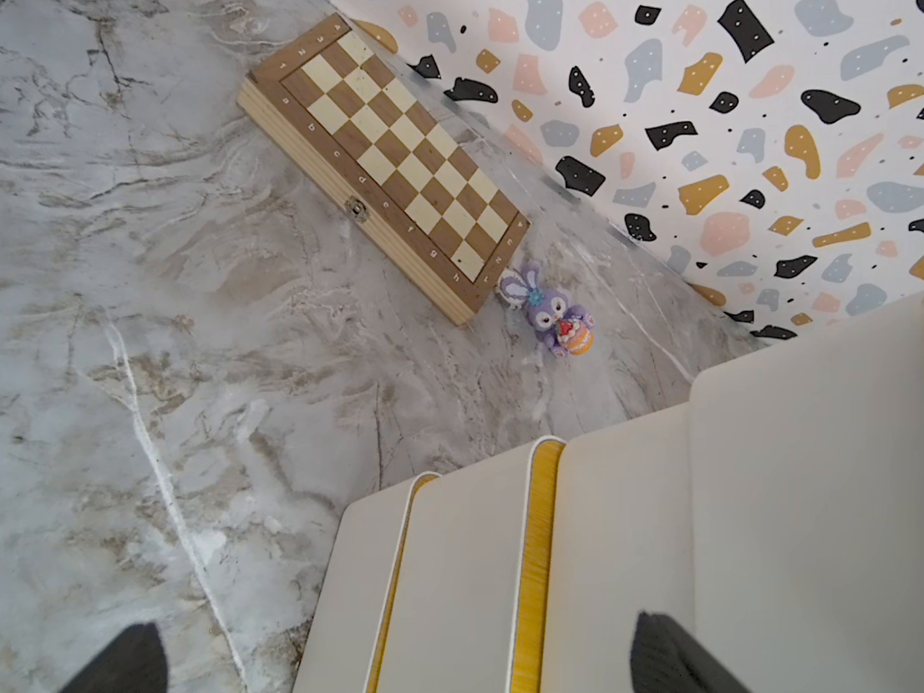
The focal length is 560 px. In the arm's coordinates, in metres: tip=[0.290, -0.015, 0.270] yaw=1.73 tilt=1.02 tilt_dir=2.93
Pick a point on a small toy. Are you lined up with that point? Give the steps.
Small toy: at (561, 321)
Going straight down, the gripper lands at: (160, 629)
Error right in the picture ≈ 0.284 m
Error up in the picture ≈ 0.221 m
Picture right, in the arm's axes = (cos(yaw), sin(yaw)) = (cos(1.73), sin(1.73)) = (-0.159, 0.987)
Picture up, in the arm's axes = (-sin(yaw), cos(yaw)) = (-0.987, -0.159)
Move = error right · picture right + error up · picture up = 0.284 · (-0.159, 0.987) + 0.221 · (-0.987, -0.159) = (-0.263, 0.245) m
New position = tip + move = (0.290, -0.015) + (-0.263, 0.245) = (0.027, 0.230) m
Length of the move = √((-0.263)² + 0.245²) = 0.359 m
Lined up (within 0.02 m)? 0.359 ≥ 0.02, so no
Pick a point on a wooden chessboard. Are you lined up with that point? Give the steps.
Wooden chessboard: at (327, 98)
Going straight down, the gripper lands at: (160, 629)
Error right in the picture ≈ 0.054 m
Error up in the picture ≈ 0.342 m
Picture right, in the arm's axes = (cos(yaw), sin(yaw)) = (cos(1.73), sin(1.73)) = (-0.159, 0.987)
Picture up, in the arm's axes = (-sin(yaw), cos(yaw)) = (-0.987, -0.159)
Move = error right · picture right + error up · picture up = 0.054 · (-0.159, 0.987) + 0.342 · (-0.987, -0.159) = (-0.346, -0.001) m
New position = tip + move = (0.290, -0.015) + (-0.346, -0.001) = (-0.056, -0.016) m
Length of the move = √((-0.346)² + (-0.001)²) = 0.346 m
Lined up (within 0.02 m)? 0.346 ≥ 0.02, so no
